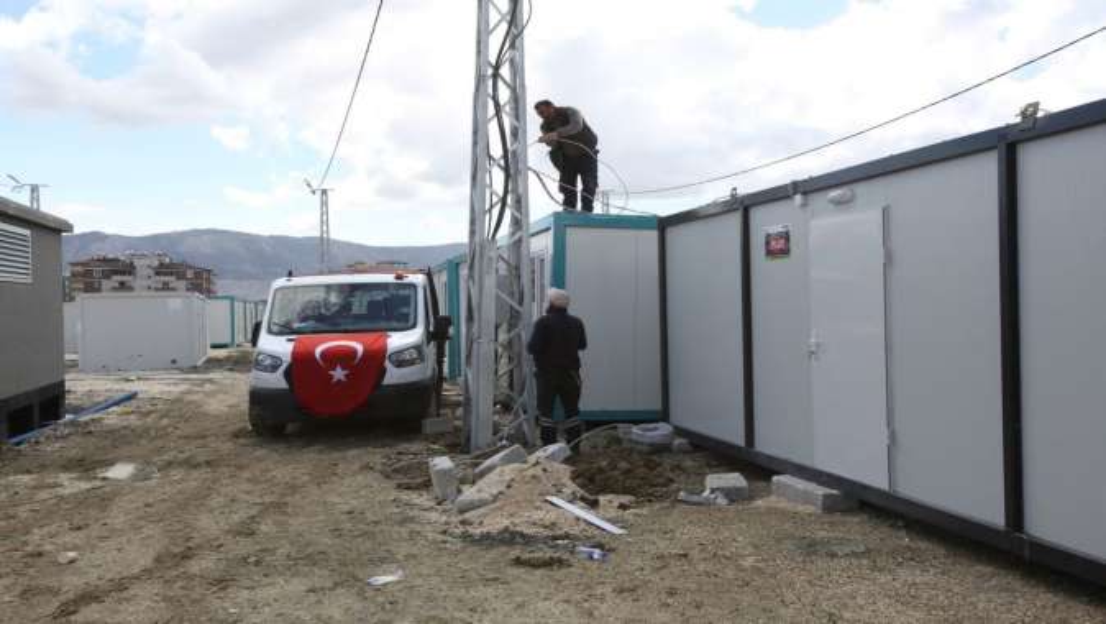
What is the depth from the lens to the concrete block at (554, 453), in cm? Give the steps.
Edges: (533, 458), (570, 447)
True span across the view ~ 35.0 cm
Span in pixels = sqrt((570 - 533)**2 + (458 - 447)**2) = 39 px
Focal length ~ 900 px
Depth = focal length * true span / span in pixels = 900 * 35.0 / 39 = 807.7 cm
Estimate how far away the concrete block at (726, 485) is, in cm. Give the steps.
Edges: (704, 486), (749, 486)
True span across the view ~ 36.9 cm
Span in pixels = 749 - 704 = 45 px
Depth = focal length * true span / span in pixels = 900 * 36.9 / 45 = 738.0 cm
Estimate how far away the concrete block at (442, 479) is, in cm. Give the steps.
Edges: (444, 455), (444, 502)
True span across the view ~ 39.4 cm
Span in pixels = 502 - 455 = 47 px
Depth = focal length * true span / span in pixels = 900 * 39.4 / 47 = 754.5 cm
